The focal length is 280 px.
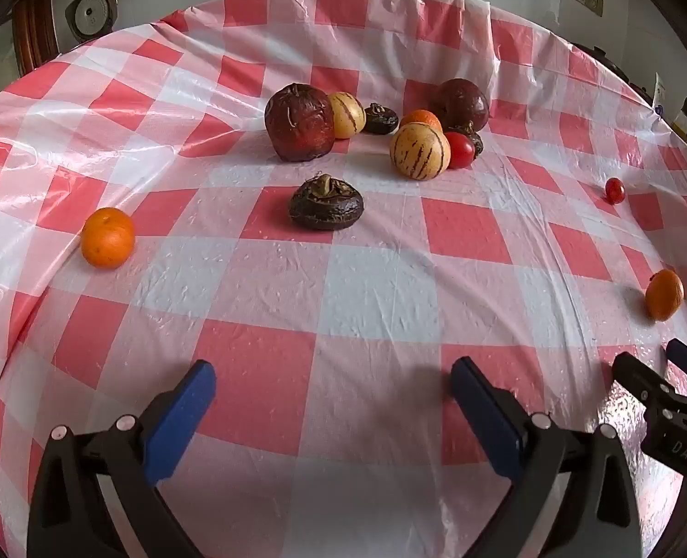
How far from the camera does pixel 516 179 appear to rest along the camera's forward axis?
22.2 cm

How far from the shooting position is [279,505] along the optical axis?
0.260 feet

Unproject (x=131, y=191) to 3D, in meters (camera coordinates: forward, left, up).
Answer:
(0.192, 0.189, 0.080)

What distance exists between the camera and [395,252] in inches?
6.17

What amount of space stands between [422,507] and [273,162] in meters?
0.248

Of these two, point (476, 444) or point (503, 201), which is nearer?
point (476, 444)

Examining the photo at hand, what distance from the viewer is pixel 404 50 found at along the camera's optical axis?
236 millimetres

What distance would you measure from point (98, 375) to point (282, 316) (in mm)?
111

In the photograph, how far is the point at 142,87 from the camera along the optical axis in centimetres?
17.2

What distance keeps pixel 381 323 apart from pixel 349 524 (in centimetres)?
9.0

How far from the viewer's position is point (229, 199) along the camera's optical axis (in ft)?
0.610

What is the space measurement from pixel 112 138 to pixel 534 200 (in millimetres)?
377

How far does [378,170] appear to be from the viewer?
210mm

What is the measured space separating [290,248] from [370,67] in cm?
25.9

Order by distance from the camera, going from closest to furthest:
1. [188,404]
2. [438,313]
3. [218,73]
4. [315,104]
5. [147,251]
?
[188,404]
[438,313]
[147,251]
[315,104]
[218,73]

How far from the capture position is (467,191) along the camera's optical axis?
0.199 meters

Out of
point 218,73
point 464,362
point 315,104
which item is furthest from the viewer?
point 218,73

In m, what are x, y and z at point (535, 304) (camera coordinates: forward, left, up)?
(0.137, -0.112, -0.014)

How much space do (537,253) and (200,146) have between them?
312 mm

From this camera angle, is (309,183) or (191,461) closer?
(191,461)

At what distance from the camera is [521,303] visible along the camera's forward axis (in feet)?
0.449

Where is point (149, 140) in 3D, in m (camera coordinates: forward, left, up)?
(0.194, 0.179, 0.131)

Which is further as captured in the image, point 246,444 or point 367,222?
point 367,222
